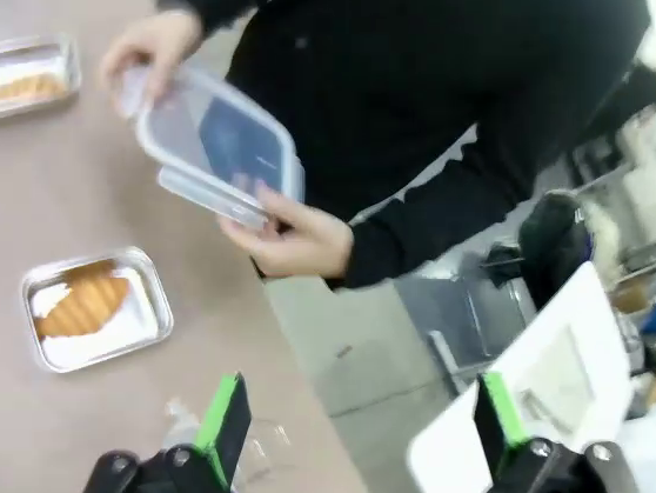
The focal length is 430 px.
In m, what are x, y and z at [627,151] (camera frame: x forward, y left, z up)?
(3.412, -2.960, 0.954)

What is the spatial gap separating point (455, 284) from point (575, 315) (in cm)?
104.7

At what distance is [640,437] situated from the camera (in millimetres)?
992

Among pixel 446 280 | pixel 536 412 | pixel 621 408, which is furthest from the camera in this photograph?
pixel 446 280

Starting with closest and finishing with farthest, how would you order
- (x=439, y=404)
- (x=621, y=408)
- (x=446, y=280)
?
(x=621, y=408), (x=439, y=404), (x=446, y=280)

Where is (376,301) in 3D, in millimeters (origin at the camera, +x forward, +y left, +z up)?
(1900, -220, -249)

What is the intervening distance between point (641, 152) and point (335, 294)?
11.990 feet

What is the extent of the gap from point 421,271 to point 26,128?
1866 millimetres

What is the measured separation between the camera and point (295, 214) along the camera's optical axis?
422mm

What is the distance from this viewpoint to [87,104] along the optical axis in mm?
607

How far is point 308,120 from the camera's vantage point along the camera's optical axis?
0.585 metres

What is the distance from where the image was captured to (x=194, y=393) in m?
0.553

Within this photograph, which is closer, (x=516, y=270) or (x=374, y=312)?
(x=374, y=312)

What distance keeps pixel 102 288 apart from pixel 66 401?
16.0cm

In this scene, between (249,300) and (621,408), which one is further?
(621,408)

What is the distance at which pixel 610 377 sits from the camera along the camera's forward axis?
46.92 inches

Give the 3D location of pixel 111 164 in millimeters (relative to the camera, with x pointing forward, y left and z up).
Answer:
(601, 341, 130)

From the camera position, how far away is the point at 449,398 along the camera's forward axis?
1943mm

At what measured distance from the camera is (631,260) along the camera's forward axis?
3.441m

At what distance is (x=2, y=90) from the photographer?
0.491 metres

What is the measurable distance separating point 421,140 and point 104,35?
0.614 meters

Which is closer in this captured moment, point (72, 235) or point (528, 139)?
point (528, 139)

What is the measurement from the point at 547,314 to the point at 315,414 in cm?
78.6
